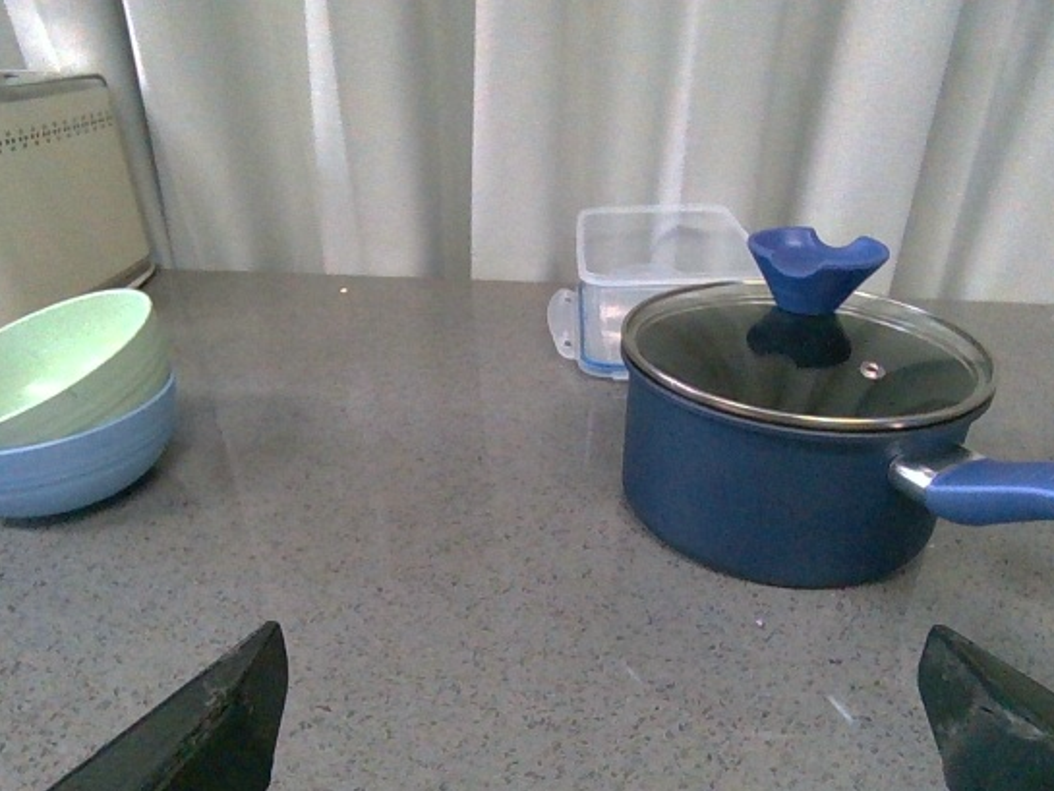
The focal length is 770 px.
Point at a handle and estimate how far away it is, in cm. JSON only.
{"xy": [809, 273], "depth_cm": 32.6}
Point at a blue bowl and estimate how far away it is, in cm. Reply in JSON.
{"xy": [57, 476], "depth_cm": 35.6}
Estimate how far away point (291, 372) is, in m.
0.556
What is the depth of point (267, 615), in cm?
33.0
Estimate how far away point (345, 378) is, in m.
0.549
